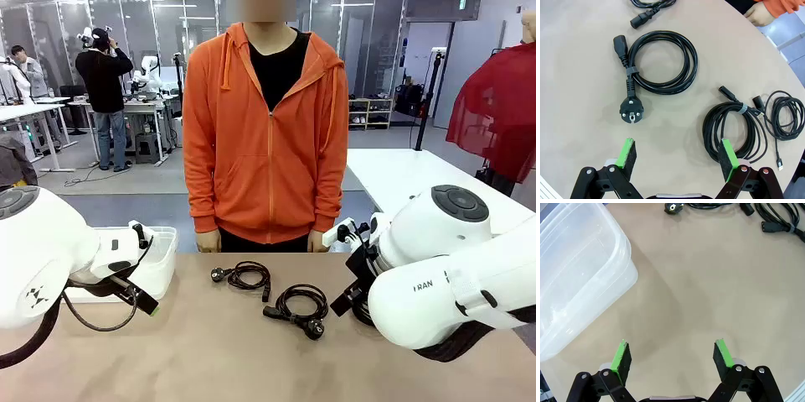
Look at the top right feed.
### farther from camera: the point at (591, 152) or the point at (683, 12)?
The point at (683, 12).

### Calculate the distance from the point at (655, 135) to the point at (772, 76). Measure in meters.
0.305 meters.

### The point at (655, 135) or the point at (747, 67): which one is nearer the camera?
The point at (655, 135).

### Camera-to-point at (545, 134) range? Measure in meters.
0.210 meters.

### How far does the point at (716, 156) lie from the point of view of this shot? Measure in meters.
0.247 meters.

